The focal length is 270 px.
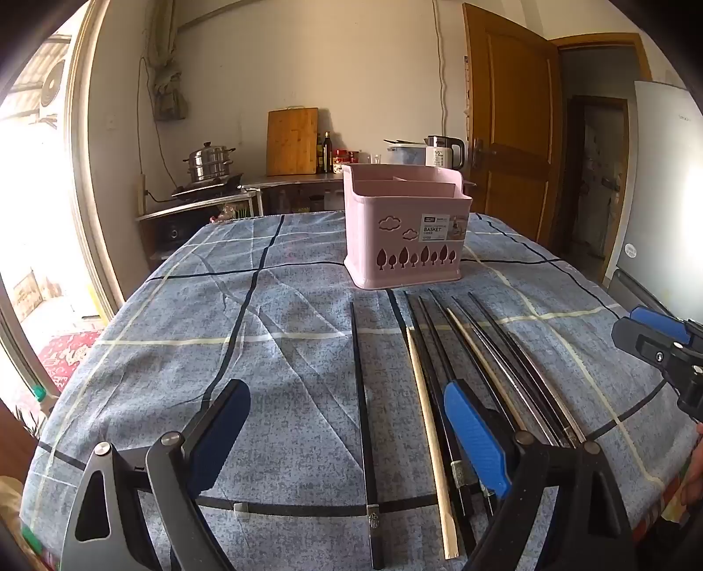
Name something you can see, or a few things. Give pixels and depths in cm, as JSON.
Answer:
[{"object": "pink utensil basket", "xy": [404, 224], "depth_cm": 28.5}]

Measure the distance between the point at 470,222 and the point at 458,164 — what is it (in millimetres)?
850

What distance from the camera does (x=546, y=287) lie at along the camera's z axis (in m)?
0.310

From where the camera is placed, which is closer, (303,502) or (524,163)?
(303,502)

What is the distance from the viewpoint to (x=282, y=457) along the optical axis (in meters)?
0.144

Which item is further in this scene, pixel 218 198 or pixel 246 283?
pixel 218 198

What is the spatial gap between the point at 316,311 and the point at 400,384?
0.122 meters

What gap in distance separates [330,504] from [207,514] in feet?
0.239

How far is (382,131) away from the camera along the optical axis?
1424mm

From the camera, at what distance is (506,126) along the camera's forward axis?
109.7 centimetres

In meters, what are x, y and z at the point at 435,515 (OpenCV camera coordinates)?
(0.048, 0.115, 0.110)

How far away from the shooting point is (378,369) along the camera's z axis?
20.8cm

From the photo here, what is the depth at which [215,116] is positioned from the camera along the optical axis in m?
1.243

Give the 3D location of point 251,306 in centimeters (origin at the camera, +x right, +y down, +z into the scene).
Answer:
(-10.6, -0.1, 28.4)

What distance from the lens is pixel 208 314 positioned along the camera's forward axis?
0.272 meters

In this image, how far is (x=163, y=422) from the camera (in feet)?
0.504

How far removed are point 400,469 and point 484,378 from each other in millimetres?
104

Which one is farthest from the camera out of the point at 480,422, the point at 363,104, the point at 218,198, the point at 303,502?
the point at 363,104
